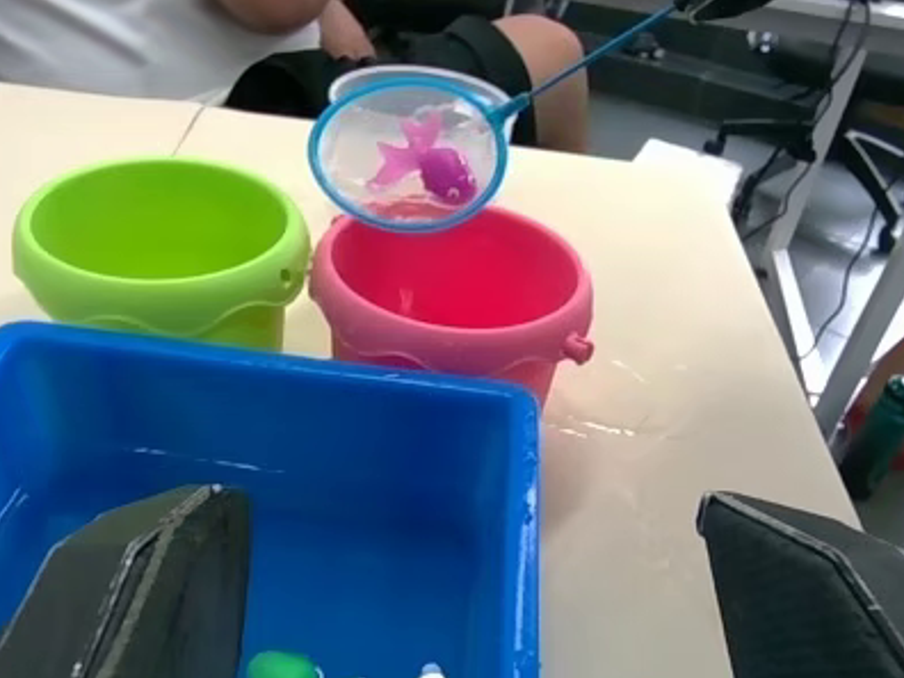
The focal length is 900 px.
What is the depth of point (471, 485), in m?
0.348
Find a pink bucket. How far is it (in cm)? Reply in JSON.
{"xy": [482, 297], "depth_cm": 43.7}
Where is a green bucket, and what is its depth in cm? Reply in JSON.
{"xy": [179, 247], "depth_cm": 43.6}
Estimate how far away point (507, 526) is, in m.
0.271
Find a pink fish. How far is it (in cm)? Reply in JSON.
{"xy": [441, 167], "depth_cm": 36.6}
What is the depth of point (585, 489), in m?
0.424
